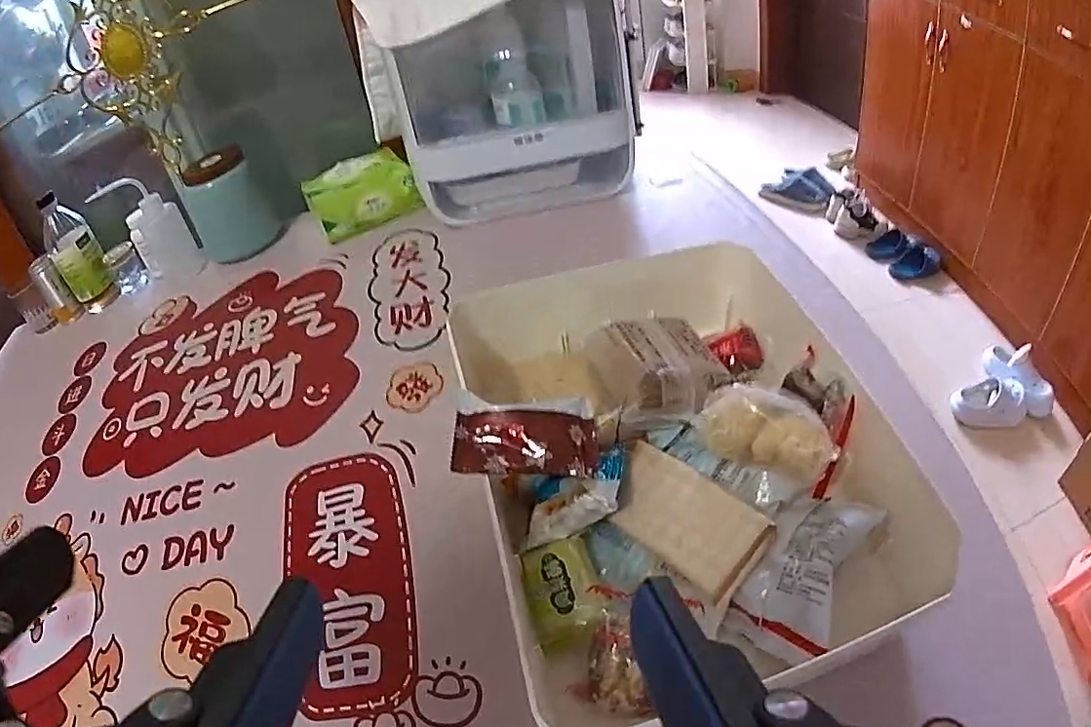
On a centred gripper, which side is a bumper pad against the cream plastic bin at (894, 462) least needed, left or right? left
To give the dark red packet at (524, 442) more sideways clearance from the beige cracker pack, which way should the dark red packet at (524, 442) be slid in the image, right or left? left
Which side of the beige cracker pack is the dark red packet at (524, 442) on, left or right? left
